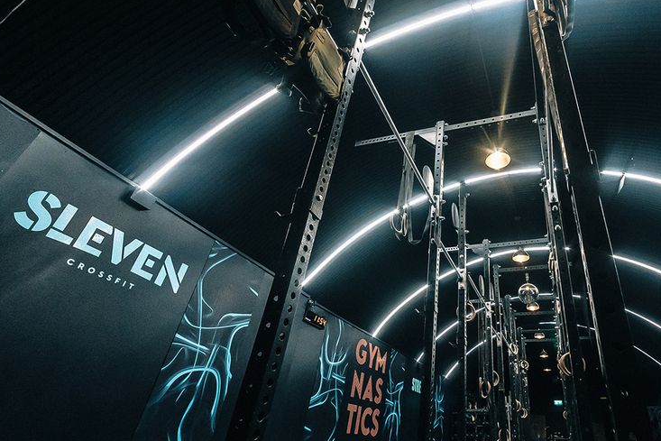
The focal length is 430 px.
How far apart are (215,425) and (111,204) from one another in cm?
453

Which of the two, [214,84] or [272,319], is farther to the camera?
[214,84]

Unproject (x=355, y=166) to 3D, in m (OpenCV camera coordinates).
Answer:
(0.71, -1.13, 9.12)

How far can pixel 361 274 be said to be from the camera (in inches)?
488

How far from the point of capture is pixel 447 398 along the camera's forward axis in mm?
21260

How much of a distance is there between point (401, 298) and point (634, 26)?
10.5 m

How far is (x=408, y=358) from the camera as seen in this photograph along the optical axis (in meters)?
16.9

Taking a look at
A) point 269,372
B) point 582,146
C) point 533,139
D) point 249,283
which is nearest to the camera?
point 582,146

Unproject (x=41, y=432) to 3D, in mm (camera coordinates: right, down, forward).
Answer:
(-3504, 2762, 6974)

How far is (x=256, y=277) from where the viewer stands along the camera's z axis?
10.2 meters

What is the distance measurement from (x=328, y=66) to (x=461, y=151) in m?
6.13

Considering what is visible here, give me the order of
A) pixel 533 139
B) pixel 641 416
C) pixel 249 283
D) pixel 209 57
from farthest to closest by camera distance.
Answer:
pixel 249 283
pixel 533 139
pixel 209 57
pixel 641 416

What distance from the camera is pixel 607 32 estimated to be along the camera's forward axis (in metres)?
5.55

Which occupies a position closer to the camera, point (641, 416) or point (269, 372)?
point (641, 416)

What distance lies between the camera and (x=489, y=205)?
10658 millimetres

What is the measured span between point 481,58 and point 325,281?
711 cm

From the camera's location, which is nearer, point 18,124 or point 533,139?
point 18,124

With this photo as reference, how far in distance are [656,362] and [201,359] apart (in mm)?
18469

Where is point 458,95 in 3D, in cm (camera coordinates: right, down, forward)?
(241, -228, 743)

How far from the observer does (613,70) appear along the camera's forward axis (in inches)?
236

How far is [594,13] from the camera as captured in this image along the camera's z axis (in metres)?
5.39

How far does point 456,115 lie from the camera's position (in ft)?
25.8

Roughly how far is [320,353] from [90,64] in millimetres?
8513
